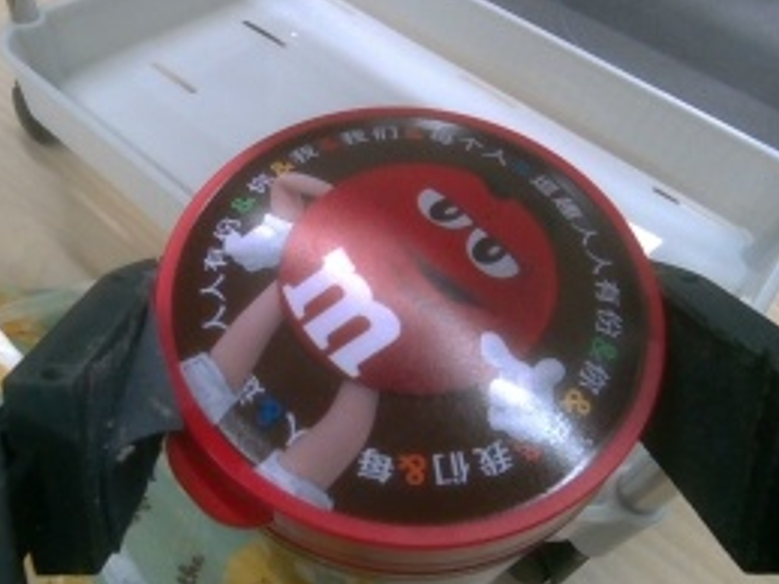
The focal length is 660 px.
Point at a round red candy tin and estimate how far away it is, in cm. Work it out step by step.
Pixel: (413, 329)
Edges: (163, 341), (663, 341)
Apparent size = 663 − 163 = 500 px
Physical size ≈ 6.1 cm
Distance = focal length × physical size / apparent size = 660 × 6.1 / 500 = 8.1 cm
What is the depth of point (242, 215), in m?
0.089
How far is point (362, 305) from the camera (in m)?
0.081
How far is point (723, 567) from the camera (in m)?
0.241
